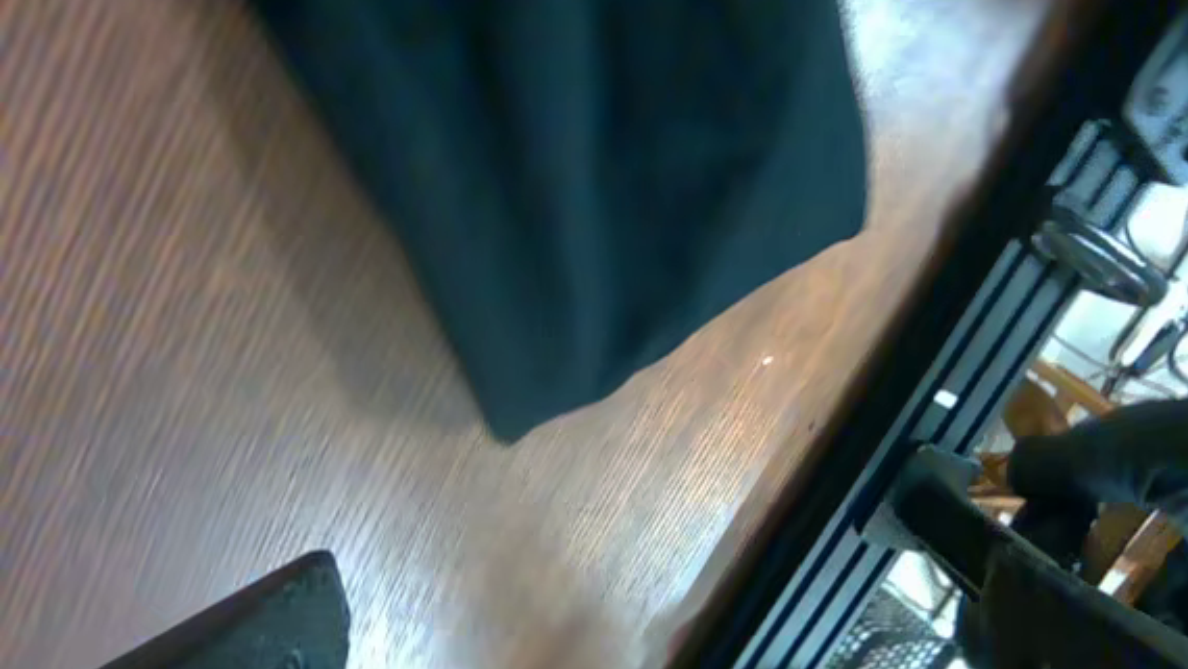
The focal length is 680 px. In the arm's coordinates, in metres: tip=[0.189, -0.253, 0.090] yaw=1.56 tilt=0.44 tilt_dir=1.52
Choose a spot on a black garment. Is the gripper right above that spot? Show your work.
Black garment: pixel (595, 121)
Where the gripper would land: (520, 346)
Error right in the image ≈ 0.023 m
Error up in the image ≈ 0.048 m
Image right, in the arm's axes = (cos(yaw), sin(yaw)) = (cos(1.56), sin(1.56)) = (0.011, 1.000)
Image up, in the arm's axes = (-sin(yaw), cos(yaw)) = (-1.000, 0.011)
Move = error right * image right + error up * image up = 0.023 * (0.011, 1.000) + 0.048 * (-1.000, 0.011) = (-0.048, 0.024) m
New position = tip + move = (0.189, -0.253) + (-0.048, 0.024) = (0.141, -0.229) m
Length of the move = sqrt((-0.048)^2 + 0.024^2) = 0.054 m
Lined up (within 0.02 m)? 0.054 >= 0.02, so no
